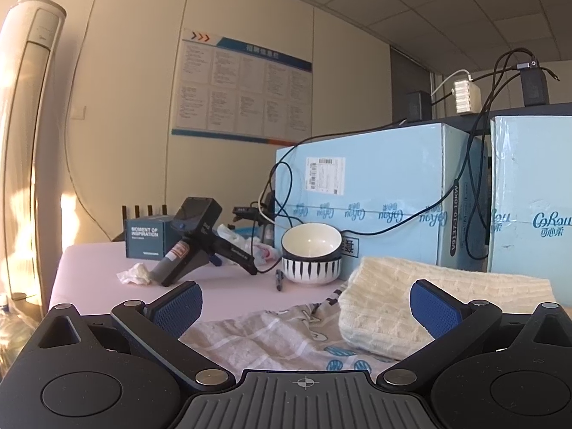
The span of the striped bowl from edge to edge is 10.6 cm.
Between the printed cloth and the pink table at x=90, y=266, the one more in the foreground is the printed cloth.
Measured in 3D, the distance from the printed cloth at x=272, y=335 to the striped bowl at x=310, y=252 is 30.0 cm.
